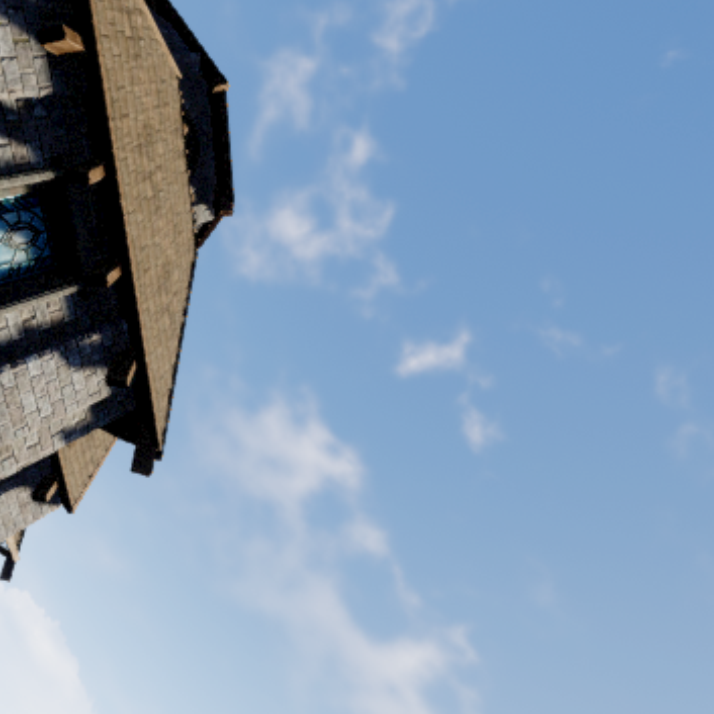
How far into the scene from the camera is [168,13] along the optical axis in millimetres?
14009

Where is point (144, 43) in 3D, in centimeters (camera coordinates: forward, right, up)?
(918, -303, 429)

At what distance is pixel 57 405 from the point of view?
818 centimetres

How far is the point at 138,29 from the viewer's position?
891 cm

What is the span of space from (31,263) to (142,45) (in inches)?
137

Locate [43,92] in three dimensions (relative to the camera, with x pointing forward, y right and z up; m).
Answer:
(7.22, -3.55, 2.91)

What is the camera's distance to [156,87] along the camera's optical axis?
385 inches

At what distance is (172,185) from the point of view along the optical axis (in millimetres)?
10581

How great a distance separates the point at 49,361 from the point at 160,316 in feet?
6.89

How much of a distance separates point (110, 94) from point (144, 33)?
1.90 m

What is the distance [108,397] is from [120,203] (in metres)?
2.81

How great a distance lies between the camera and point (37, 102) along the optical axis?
7387 millimetres

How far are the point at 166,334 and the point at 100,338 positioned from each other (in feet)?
5.50

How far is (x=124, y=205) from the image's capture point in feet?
26.5

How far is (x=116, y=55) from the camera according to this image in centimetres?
805

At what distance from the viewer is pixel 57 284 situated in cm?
807

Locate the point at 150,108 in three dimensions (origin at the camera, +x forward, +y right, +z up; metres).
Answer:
(9.39, -3.03, 3.50)

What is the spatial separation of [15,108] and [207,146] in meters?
7.88
